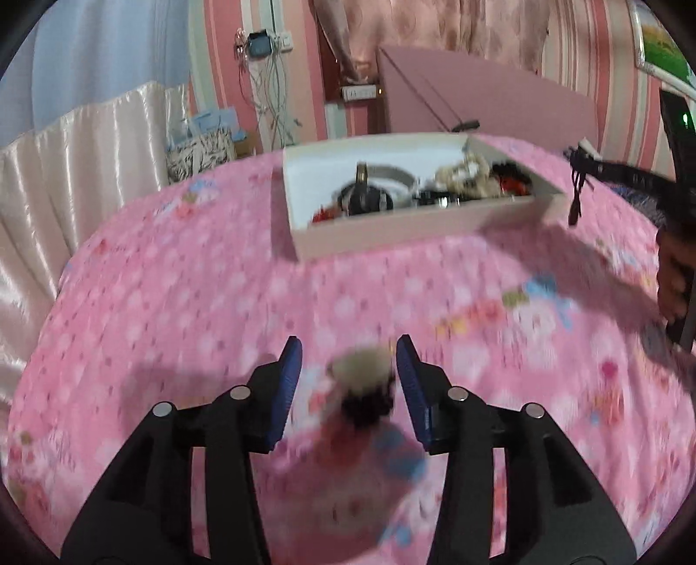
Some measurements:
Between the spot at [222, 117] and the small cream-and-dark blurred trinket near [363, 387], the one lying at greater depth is the spot at [222, 117].
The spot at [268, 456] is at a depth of 0.111 m.
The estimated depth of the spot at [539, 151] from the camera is 0.475 m.
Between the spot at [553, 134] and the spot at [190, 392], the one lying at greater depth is the spot at [553, 134].
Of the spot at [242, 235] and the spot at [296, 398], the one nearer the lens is the spot at [296, 398].
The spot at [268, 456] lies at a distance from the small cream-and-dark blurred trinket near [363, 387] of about 0.065 m.
